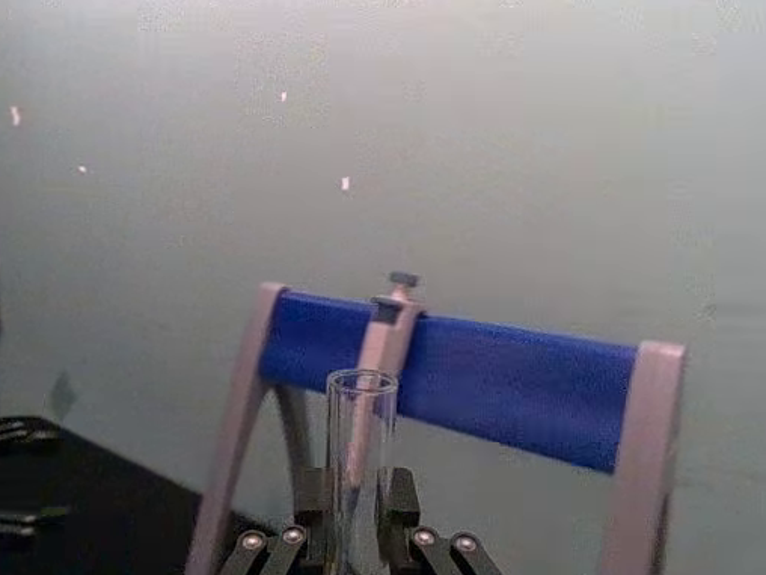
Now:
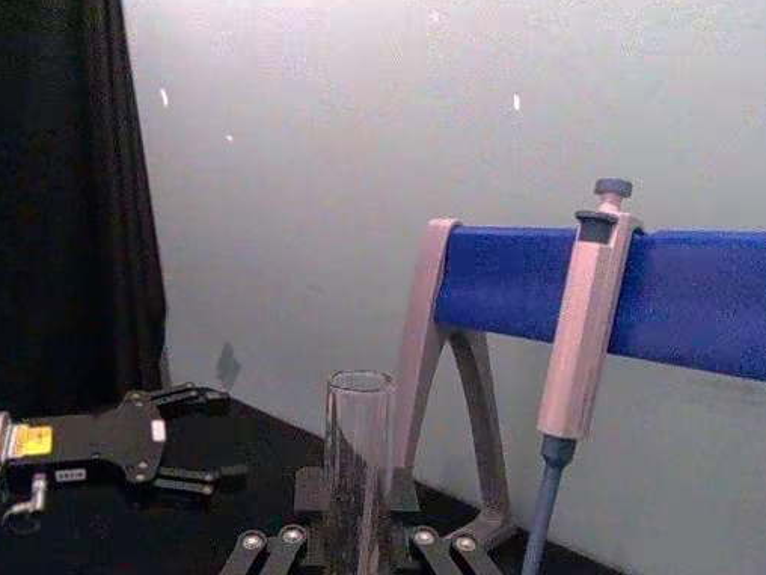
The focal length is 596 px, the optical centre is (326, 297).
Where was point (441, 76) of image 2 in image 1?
[285, 146]
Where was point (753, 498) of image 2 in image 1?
[508, 530]
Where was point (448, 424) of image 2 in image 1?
[274, 463]
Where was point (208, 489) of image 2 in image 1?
[28, 531]
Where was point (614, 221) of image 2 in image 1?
[401, 307]
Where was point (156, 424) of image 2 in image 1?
out of view
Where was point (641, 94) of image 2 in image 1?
[442, 192]
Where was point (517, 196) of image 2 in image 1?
[343, 263]
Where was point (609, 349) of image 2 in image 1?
[396, 411]
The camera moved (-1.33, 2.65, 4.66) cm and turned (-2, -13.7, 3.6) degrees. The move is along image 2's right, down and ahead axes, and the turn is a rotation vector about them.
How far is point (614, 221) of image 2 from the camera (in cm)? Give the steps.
Same point in image 1: (401, 307)
Lens distortion: small
Without the rotation = (401, 307) rotated by (2, 13.7, -3.6) degrees = (553, 276)
Shift in x = 553 - 614 = -61 px
Pixels from centre = 553 - 326 = 227 px
Depth = (focal length · move right - pixels from centre · move ahead) / shift = (596 · (-1.33) - 227 · 4.66) / (-61) = (-792.68 - 1057.82) / (-61) = -1850.5 / (-61) = 30.3 cm
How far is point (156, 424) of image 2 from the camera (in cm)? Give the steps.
Same point in image 1: out of view, so can't triangulate
Depth by eye ≈ 41.1 cm
